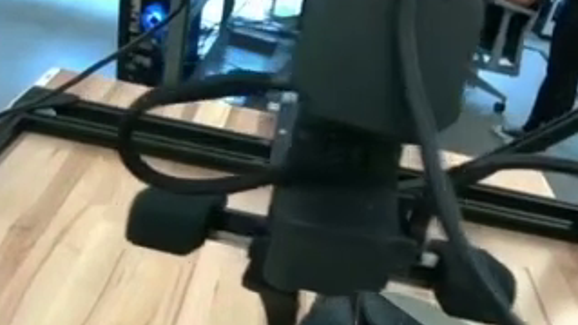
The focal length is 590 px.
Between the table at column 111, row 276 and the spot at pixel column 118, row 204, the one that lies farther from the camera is the spot at pixel column 118, row 204.
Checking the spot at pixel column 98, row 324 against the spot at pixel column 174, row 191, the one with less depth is the spot at pixel column 174, row 191.
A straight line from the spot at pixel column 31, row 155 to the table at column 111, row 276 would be 221 millimeters long.
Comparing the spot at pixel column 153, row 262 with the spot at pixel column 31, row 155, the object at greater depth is the spot at pixel column 31, row 155.
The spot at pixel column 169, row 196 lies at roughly 278 millimeters from the camera.
